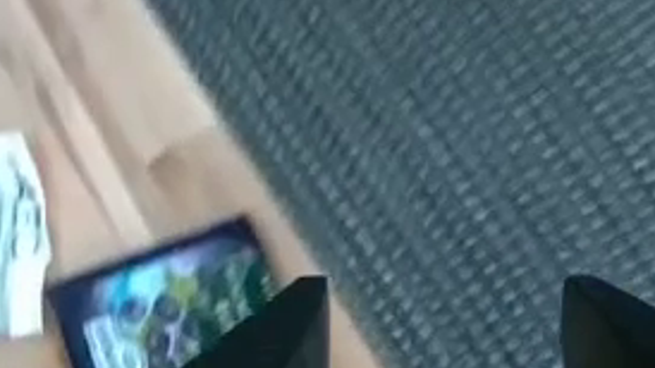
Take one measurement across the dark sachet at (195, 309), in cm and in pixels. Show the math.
Actual span: about 7.3 cm
Edge pixels: (67, 357), (271, 282)
Span in pixels = sqrt((271 - 67)^2 + (357 - 282)^2) = 217 px
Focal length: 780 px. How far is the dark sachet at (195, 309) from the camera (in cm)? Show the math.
Depth = focal length * actual span / span in pixels = 780 * 7.3 / 217 = 26.2 cm
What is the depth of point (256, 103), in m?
0.254
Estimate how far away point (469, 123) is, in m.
0.247
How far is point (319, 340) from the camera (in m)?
0.092
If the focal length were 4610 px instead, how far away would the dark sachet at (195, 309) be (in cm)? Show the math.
Depth = focal length * actual span / span in pixels = 4610 * 7.3 / 217 = 155.1 cm
